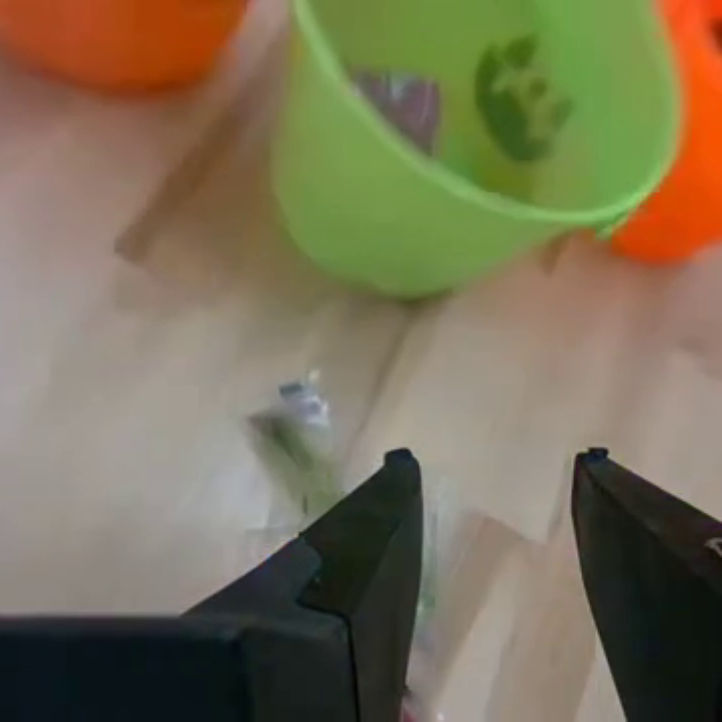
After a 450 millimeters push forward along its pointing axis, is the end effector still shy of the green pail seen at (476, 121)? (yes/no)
no

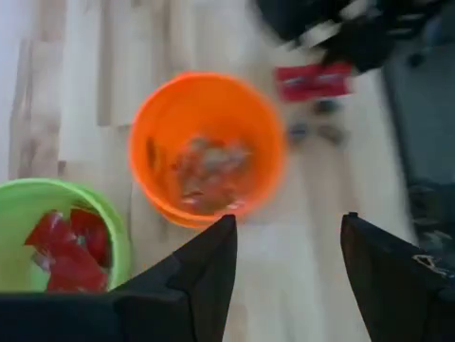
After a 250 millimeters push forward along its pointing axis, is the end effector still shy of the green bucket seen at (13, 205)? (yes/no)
no

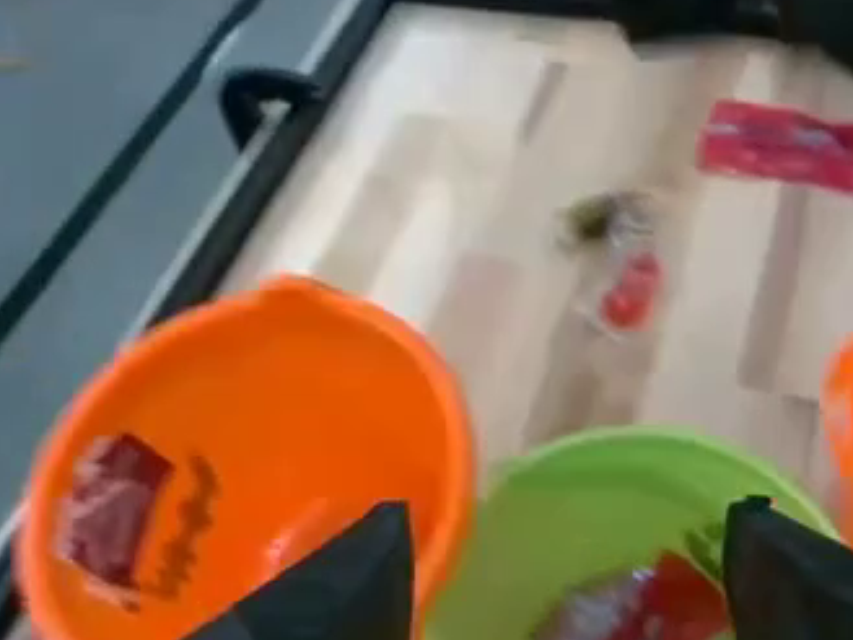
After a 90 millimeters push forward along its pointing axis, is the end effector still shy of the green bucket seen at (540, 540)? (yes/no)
yes

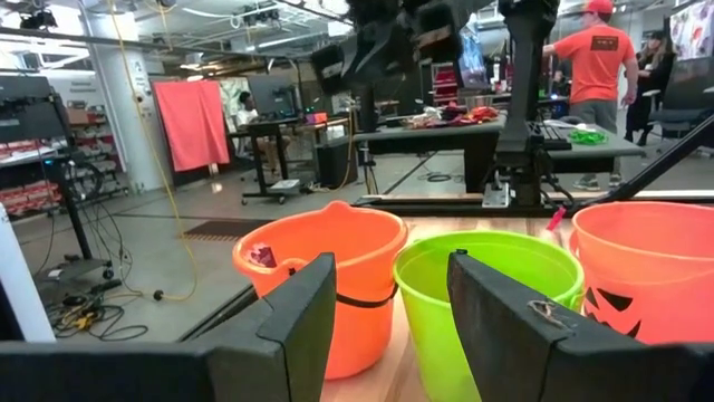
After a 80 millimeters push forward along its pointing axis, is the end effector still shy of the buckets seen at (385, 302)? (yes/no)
yes

